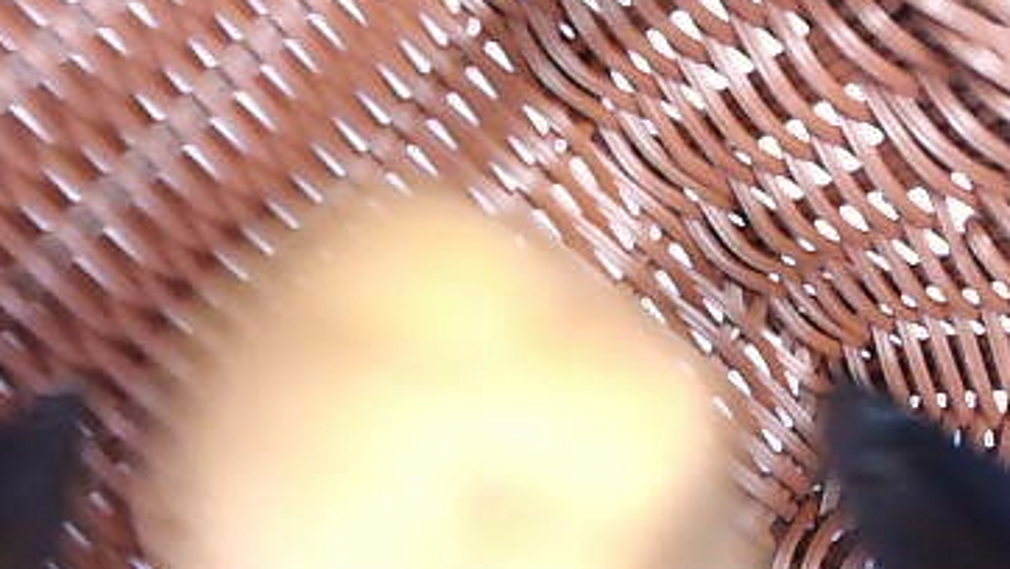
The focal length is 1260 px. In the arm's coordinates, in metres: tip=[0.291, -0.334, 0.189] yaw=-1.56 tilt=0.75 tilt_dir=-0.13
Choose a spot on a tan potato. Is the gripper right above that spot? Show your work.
Tan potato: pixel (458, 550)
Where the gripper would land: (419, 478)
Offset right in the picture ≈ 0.006 m
Offset up in the picture ≈ -0.009 m
Picture right, in the arm's axes = (cos(yaw), sin(yaw)) = (cos(-1.56), sin(-1.56)) = (0.011, -1.000)
Picture up, in the arm's axes = (-sin(yaw), cos(yaw)) = (1.000, 0.011)
Move = offset right × picture right + offset up × picture up = 0.006 × (0.011, -1.000) + (-0.009) × (1.000, 0.011) = (-0.009, -0.006) m
New position = tip + move = (0.291, -0.334) + (-0.009, -0.006) = (0.282, -0.340) m
Distance to move = √((-0.009)² + (-0.006)²) = 0.011 m
Lined up (within 0.02 m)? 0.011 < 0.02, so yes
